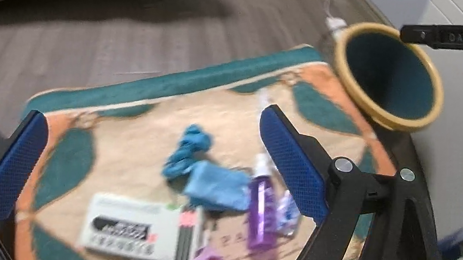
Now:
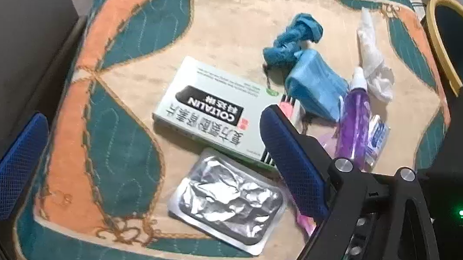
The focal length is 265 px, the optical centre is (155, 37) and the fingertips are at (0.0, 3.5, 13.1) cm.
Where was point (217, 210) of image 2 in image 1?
out of view
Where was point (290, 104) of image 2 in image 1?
[191, 213]
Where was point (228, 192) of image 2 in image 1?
out of view
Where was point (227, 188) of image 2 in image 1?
out of view
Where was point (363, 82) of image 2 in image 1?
[265, 169]
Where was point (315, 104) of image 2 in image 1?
[216, 205]
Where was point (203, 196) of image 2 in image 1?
out of view
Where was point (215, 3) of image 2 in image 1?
[115, 132]
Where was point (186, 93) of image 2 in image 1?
[100, 224]
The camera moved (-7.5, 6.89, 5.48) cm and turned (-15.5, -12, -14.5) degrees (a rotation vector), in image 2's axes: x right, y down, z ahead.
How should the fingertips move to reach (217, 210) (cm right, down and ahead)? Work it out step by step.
Match in image 1: out of view, so can't triangulate
Depth ≈ 18.0 cm
Right of the camera ≈ 5.1 cm
Down from the camera ≈ 14.3 cm
From the fingertips = (right, down, depth) − fingertips = (5.1, 14.3, 18.0) − (0.0, 3.5, 13.1) = (5.1, 10.8, 4.9) cm
Between the fingers? no
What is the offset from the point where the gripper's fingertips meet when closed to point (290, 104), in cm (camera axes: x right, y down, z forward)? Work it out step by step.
Match in image 1: (191, 213)
Lens distortion: too large to triangulate
Depth ≈ 22.2 cm
Right of the camera ≈ 12.8 cm
Down from the camera ≈ 6.4 cm
From the fingertips = (right, down, depth) − fingertips = (12.8, 6.4, 22.2) − (0.0, 3.5, 13.1) = (12.8, 2.9, 9.1) cm
Between the fingers? no
